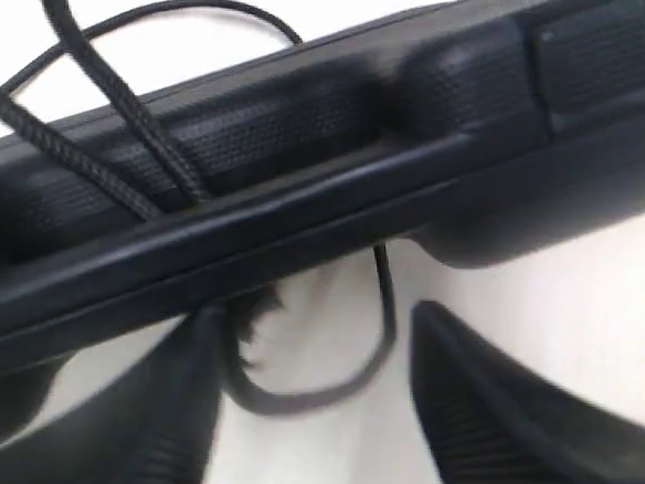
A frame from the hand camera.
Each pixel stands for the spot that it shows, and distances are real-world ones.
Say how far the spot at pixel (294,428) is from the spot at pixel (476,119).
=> 23.5 cm
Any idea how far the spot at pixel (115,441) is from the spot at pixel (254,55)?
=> 31.5 cm
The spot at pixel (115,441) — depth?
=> 6.7 cm
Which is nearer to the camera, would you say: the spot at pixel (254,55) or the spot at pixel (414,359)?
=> The spot at pixel (414,359)
